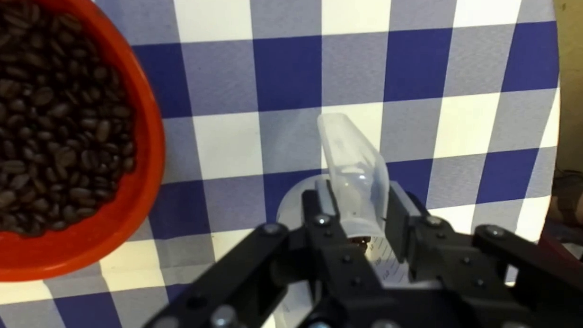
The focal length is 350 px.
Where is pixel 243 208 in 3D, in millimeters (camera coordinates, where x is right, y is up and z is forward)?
(-35, -33, 254)

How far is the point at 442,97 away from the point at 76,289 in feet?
1.00

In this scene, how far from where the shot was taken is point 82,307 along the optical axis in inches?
10.71

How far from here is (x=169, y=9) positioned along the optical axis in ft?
0.64

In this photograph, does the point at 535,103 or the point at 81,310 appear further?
the point at 81,310

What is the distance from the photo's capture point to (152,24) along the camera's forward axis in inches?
7.77

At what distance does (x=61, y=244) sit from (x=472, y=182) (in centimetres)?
28.3

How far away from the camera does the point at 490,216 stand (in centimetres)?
28.5

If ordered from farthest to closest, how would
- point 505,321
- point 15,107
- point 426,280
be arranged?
point 15,107 → point 426,280 → point 505,321

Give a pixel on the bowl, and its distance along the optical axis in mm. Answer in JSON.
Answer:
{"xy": [152, 151], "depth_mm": 170}

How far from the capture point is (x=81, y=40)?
0.604 ft

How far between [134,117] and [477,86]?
0.732 ft

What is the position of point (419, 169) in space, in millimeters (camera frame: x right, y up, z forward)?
(95, -4, 259)

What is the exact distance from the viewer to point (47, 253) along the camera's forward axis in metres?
0.20

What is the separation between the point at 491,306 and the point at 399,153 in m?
0.18

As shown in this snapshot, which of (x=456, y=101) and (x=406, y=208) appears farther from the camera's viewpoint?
(x=456, y=101)

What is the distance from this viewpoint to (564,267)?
104 millimetres

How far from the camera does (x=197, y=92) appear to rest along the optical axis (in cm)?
21.6
